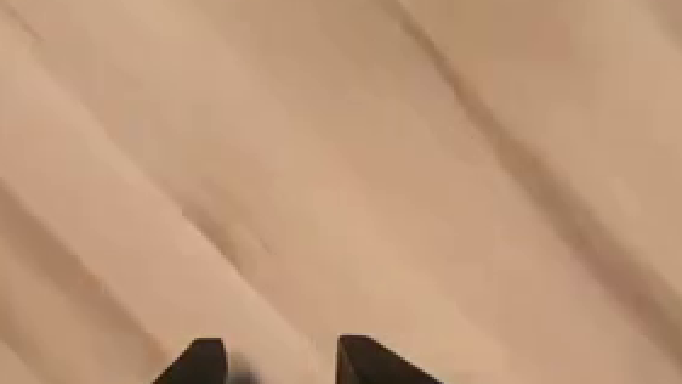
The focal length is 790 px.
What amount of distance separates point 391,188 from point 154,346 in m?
0.103

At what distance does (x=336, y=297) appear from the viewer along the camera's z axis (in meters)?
0.260

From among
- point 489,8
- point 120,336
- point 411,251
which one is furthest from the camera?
point 120,336

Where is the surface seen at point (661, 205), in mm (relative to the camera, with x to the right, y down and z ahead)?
(89, 4, 240)

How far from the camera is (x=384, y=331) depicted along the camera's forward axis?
26.2 cm

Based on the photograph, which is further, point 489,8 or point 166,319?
point 166,319

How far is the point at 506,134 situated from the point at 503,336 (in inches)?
2.58

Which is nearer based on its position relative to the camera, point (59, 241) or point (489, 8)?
point (489, 8)

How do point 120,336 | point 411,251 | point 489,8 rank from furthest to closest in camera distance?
point 120,336, point 411,251, point 489,8

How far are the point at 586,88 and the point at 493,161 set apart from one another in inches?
1.23

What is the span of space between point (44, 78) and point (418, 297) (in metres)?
0.139

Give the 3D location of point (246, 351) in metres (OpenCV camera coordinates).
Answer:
(-0.033, 0.055, 0.270)

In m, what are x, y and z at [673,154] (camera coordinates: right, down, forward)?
(0.090, -0.010, 0.235)

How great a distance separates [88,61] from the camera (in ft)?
0.793

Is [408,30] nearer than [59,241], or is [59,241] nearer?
[408,30]

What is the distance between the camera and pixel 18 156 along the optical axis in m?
0.255

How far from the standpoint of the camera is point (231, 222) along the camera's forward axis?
10.04 inches

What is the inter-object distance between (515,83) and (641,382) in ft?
0.338

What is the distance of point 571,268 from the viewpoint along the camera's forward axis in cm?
24.9

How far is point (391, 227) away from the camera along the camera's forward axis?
0.250 m

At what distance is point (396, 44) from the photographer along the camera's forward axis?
0.232 m

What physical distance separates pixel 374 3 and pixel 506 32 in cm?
3.7

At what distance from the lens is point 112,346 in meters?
0.275
